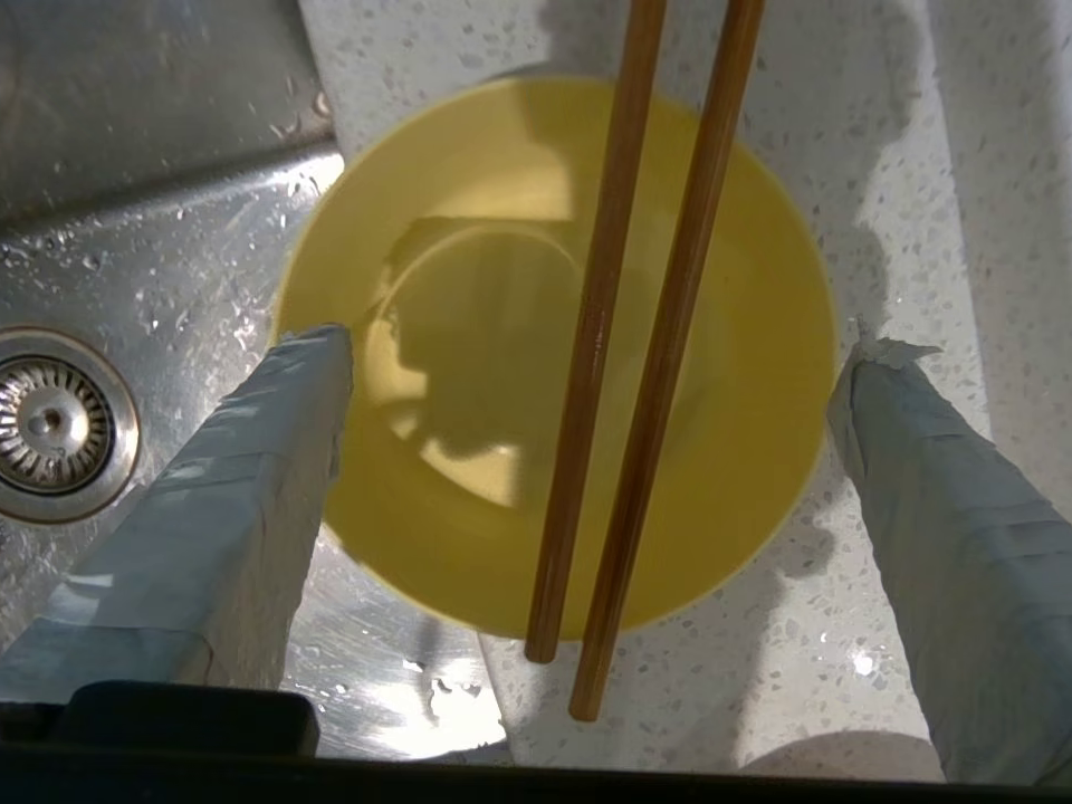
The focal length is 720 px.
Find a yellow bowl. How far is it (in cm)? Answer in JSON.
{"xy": [506, 221], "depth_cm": 19.5}
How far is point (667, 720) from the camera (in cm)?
22.2
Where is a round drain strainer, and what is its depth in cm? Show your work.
Position in the image: (35, 414)
Opposite edges: (26, 520), (43, 329)
Apparent size = sqrt((43 - 26)^2 + (520 - 329)^2) = 192 px
Actual size: about 11.8 cm
Depth = focal length * actual size / apparent size = 720 * 11.8 / 192 = 44.2 cm
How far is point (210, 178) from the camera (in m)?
0.40
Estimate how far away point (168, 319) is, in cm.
41.9
